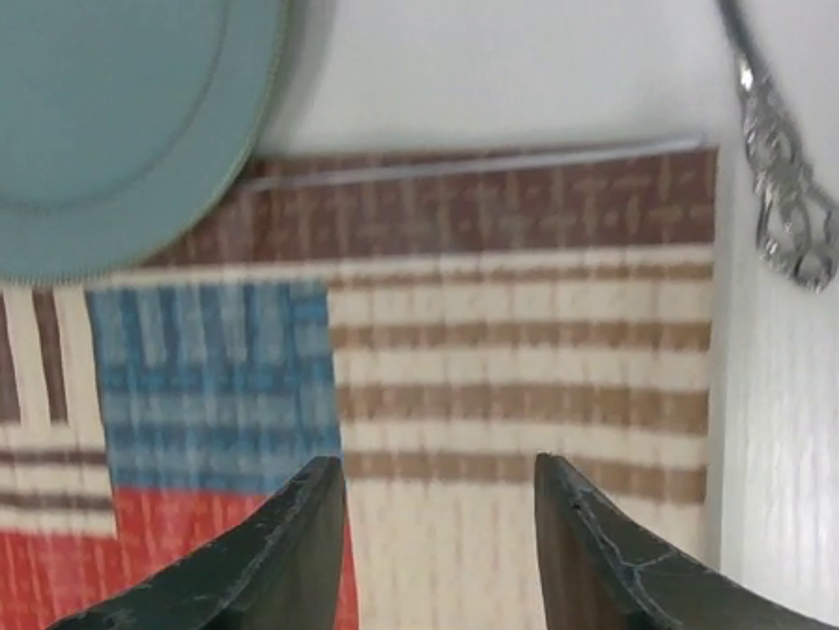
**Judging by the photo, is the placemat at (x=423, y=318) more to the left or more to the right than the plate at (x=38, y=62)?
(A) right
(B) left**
A

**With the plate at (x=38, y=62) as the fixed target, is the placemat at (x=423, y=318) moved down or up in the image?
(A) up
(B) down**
A

